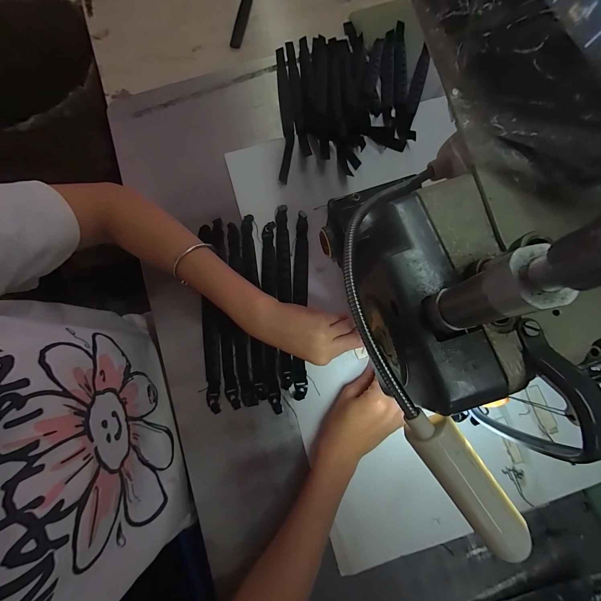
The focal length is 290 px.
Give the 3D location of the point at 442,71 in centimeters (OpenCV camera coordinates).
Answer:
(7.7, -12.4, 15.9)

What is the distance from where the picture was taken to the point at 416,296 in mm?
137

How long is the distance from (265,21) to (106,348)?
55.6cm

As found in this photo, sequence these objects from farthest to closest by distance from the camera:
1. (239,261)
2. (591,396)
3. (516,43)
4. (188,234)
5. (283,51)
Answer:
(283,51)
(239,261)
(188,234)
(516,43)
(591,396)

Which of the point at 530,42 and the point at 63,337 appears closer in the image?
the point at 530,42

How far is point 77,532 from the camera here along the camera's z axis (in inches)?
8.00

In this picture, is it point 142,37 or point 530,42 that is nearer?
point 530,42

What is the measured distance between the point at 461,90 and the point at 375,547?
0.402 m

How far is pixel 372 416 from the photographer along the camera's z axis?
11.49 inches

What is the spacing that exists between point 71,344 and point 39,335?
2.4 cm

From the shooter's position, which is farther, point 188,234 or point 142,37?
point 142,37

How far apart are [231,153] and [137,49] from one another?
0.801 ft

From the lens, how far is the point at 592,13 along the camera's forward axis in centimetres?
11.7

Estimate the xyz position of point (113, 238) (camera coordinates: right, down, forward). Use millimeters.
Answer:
(-205, -68, 322)

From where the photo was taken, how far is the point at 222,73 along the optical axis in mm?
451

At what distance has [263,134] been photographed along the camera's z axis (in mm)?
425

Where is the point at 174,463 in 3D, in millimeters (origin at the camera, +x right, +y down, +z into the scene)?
(-147, 190, 339)

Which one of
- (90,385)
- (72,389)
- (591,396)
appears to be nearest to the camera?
(591,396)

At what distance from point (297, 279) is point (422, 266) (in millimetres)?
242

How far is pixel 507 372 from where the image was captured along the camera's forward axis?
0.127 metres

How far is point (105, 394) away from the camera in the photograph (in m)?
0.275

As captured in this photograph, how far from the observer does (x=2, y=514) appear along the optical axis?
181 millimetres

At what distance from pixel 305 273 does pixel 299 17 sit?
1.412 feet
